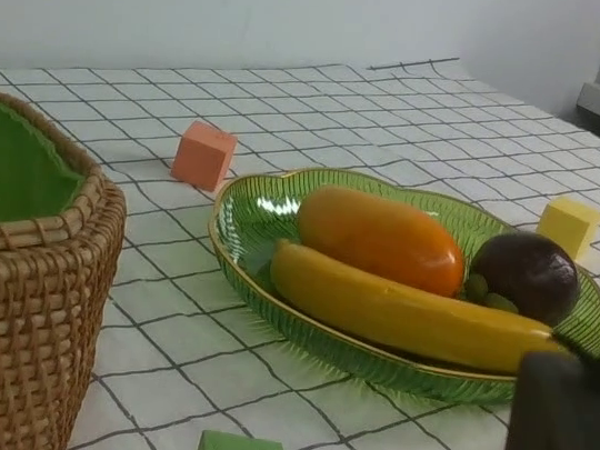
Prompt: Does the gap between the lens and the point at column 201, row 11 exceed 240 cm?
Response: no

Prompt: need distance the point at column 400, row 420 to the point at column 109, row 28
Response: 55.0 cm

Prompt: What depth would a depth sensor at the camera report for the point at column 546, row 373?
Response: 11.1 cm

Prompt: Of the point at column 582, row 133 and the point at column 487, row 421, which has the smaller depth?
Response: the point at column 487, row 421

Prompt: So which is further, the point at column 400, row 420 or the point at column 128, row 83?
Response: the point at column 128, row 83

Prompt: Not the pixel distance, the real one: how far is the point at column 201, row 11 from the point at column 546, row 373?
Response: 93.5 cm

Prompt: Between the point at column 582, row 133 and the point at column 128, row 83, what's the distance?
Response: 54.8 cm

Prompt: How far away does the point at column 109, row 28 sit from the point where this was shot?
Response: 94.7 cm

